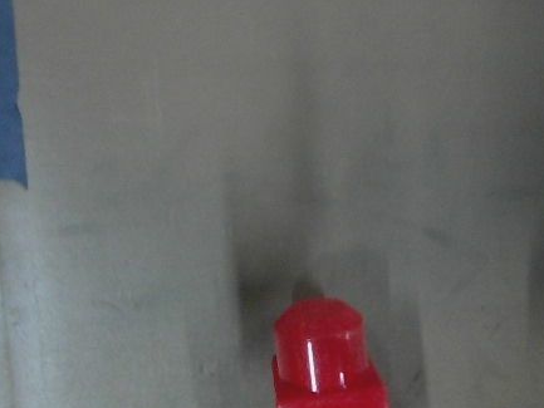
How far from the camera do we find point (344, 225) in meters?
0.182

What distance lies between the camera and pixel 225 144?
17.7 cm

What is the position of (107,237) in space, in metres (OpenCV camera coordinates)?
(-0.050, 0.010, 0.179)

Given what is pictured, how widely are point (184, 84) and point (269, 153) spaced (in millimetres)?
32

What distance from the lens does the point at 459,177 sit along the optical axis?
0.596 feet

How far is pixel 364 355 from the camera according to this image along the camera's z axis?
166 millimetres

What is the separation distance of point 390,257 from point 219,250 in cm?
5.4

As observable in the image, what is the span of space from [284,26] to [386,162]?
0.167ft

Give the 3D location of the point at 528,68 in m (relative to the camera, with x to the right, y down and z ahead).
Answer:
(0.078, -0.041, 0.178)

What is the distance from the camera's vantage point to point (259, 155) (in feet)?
0.583

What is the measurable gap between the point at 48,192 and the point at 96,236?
0.063ft

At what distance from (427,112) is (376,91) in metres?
0.017

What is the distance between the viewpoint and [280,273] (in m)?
0.183

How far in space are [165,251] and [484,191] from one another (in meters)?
0.101

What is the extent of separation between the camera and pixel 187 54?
17.3 centimetres

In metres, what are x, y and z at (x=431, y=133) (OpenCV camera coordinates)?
(0.049, -0.022, 0.179)

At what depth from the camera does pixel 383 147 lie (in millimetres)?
179

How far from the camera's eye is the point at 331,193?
181 mm
